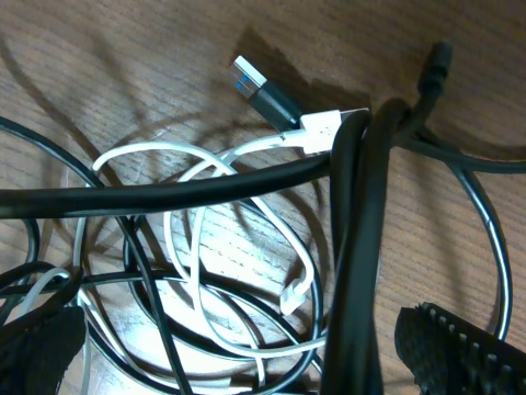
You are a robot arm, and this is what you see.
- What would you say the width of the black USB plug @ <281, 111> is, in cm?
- ~1 centimetre
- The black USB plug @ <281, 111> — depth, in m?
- ~0.13 metres
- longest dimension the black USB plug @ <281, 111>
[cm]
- ~3 centimetres
